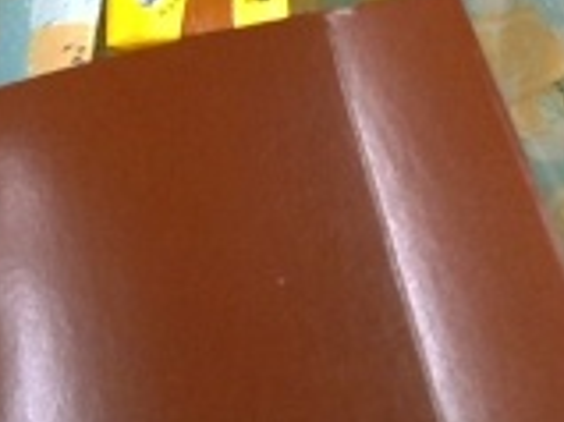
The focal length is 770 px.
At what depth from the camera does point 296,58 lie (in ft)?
0.298

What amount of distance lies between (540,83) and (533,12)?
1.9cm

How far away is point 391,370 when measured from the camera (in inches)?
2.87

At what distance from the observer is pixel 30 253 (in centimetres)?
8.0

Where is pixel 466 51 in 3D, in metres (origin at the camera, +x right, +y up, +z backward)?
(0.021, 0.018, -0.092)

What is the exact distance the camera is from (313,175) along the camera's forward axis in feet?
0.273

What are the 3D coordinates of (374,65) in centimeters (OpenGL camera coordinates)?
(1.0, 1.6, -9.1)

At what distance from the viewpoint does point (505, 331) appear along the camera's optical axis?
75 mm

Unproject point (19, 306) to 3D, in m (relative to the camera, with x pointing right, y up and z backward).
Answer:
(-0.027, -0.010, -0.077)

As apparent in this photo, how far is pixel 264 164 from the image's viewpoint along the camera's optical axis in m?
0.084

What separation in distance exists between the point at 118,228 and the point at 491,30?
15.6 centimetres

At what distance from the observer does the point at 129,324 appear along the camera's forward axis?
76 mm

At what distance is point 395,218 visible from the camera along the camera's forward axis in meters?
0.081

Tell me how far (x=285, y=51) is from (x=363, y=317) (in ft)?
0.110

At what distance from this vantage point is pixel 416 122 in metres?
0.087
